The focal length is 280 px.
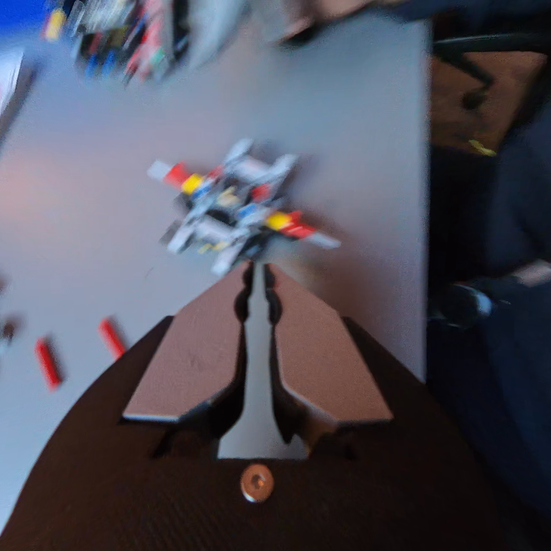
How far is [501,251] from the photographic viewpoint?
185 millimetres

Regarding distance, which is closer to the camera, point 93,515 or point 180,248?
point 93,515

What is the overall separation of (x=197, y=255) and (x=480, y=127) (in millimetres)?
1242

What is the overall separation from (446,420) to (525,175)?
0.642ft

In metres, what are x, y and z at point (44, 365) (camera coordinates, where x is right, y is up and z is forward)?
(-0.134, -0.053, 0.150)

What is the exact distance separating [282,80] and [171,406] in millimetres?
250

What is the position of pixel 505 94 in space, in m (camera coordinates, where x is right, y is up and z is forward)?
(0.815, 0.636, 1.070)

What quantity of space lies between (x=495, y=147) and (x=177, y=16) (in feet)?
3.978

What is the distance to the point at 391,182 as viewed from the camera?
0.194 m

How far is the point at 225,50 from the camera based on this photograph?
24.1 centimetres

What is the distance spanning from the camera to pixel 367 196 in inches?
7.49

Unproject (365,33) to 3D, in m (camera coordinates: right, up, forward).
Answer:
(0.073, 0.197, 0.243)

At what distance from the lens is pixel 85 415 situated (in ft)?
0.198

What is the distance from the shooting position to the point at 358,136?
0.680ft

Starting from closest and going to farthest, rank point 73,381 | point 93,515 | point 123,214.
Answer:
point 93,515, point 73,381, point 123,214

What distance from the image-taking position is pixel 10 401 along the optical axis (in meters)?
0.147

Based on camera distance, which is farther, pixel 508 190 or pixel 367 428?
pixel 508 190

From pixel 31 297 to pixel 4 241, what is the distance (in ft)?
0.166

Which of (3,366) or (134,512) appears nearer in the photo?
(134,512)

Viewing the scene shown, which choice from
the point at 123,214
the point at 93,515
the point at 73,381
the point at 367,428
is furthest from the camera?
the point at 123,214

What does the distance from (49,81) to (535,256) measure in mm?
384

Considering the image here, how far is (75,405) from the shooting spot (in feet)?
0.204

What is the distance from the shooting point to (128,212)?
18.9cm
